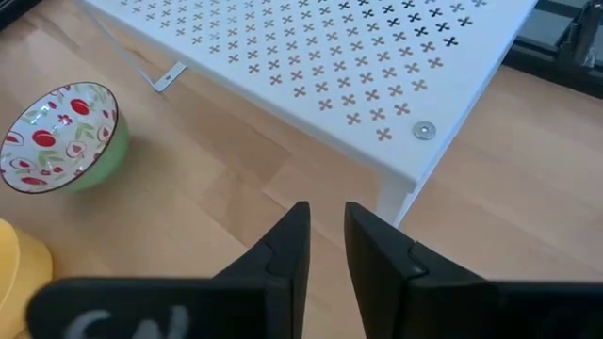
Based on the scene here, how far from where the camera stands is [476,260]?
22.1cm

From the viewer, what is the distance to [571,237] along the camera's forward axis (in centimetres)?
21.7

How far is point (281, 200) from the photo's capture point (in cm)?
27.7

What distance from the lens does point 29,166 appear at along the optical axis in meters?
0.330

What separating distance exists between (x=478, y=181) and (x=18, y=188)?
1.374ft

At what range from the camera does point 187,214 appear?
0.942 feet

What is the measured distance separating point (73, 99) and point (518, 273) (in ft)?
1.580

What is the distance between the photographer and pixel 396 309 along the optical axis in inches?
2.64

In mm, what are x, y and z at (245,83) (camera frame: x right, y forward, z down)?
(-30, 172, -49)

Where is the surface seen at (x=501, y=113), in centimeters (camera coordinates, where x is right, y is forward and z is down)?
(18.4, 27.5, -5.3)

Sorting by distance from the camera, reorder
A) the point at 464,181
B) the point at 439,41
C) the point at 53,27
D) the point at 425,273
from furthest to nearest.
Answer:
the point at 53,27, the point at 464,181, the point at 439,41, the point at 425,273

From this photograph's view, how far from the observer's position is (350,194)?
0.869 feet

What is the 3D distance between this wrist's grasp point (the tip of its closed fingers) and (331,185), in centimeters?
16.4

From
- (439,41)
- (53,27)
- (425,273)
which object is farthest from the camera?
(53,27)

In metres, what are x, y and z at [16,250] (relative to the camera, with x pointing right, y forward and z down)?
(-0.254, 0.274, 0.072)

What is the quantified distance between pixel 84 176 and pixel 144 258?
0.332ft

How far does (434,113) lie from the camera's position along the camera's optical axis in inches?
5.50

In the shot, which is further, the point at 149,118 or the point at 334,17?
the point at 149,118

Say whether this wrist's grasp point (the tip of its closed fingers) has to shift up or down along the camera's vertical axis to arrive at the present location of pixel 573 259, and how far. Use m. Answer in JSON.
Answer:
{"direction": "down", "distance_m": 0.043}

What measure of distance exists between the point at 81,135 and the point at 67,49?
0.683 ft

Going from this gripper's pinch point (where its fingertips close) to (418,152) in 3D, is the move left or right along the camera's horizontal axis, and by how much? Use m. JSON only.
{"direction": "right", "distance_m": 0.042}

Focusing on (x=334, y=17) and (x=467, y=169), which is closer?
(x=334, y=17)

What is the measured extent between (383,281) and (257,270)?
32 millimetres

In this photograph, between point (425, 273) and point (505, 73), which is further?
point (505, 73)

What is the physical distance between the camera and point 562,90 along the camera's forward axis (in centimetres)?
27.6

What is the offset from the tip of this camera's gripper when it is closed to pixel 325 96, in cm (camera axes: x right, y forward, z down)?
(0.3, 4.6, -5.6)

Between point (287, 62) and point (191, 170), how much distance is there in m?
0.179
